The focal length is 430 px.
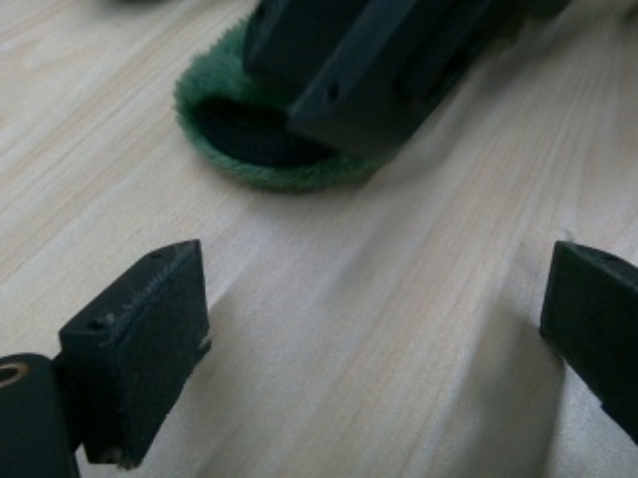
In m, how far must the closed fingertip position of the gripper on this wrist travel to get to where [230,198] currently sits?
0.04

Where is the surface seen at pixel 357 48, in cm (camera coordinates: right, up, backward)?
(0.7, 3.2, -7.3)

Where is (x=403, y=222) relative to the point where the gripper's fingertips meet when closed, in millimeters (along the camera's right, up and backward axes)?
(9, 12, -4)

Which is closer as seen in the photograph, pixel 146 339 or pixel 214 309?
pixel 146 339

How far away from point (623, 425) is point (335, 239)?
0.235 ft

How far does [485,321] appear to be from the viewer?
0.10 metres

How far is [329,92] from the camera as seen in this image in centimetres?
7.8

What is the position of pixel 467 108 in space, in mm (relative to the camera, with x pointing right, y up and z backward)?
(47, 41, -135)

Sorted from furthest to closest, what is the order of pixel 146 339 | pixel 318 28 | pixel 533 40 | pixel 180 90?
pixel 533 40, pixel 180 90, pixel 318 28, pixel 146 339

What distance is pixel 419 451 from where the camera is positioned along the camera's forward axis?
0.09 m

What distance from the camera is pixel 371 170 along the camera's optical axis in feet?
0.40

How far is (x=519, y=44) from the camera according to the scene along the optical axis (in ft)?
0.49

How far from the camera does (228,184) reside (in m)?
0.12

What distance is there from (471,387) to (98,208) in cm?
10.7

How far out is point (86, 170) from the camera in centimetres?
12.8

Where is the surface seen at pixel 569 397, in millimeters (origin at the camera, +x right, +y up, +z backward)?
(56, -35, -94)

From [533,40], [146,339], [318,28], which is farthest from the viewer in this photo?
[533,40]

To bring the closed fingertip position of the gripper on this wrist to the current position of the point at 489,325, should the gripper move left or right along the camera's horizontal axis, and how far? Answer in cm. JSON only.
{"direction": "right", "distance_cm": 2.7}

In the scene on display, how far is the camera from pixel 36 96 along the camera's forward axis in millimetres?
144

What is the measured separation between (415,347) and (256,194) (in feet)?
0.20

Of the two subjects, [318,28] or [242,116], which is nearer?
[318,28]

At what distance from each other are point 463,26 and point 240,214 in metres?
0.07

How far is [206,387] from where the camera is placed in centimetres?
9.8

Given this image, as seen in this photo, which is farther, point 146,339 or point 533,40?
point 533,40

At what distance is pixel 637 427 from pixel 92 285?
11.8 centimetres

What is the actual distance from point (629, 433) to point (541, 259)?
5.1 cm

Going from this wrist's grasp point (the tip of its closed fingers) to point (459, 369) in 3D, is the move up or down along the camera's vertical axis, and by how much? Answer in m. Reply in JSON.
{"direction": "down", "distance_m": 0.022}
